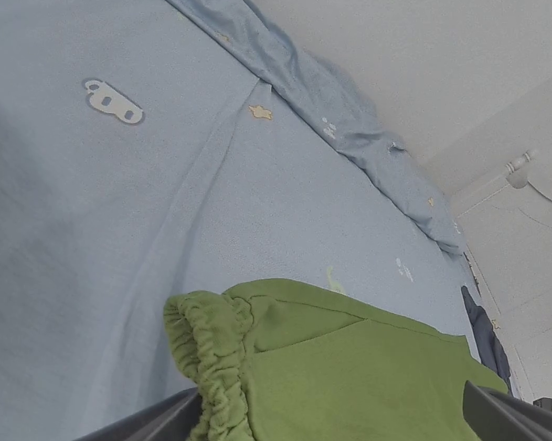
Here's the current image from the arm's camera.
Q: distance the surface at (314, 114) and the surface at (317, 23)
Reply in plain English.
A: Somewhere around 1.089 meters.
Q: How far is the surface at (305, 169) to the surface at (550, 270)? Reply in plain English.
A: Just about 1.021 meters.
Q: How far does the camera sit from the surface at (478, 241)? Reply in plain English.
A: 0.980 meters.
Q: For this image, determine the depth of the surface at (305, 169). Reply in plain English.
A: Approximately 0.333 meters.
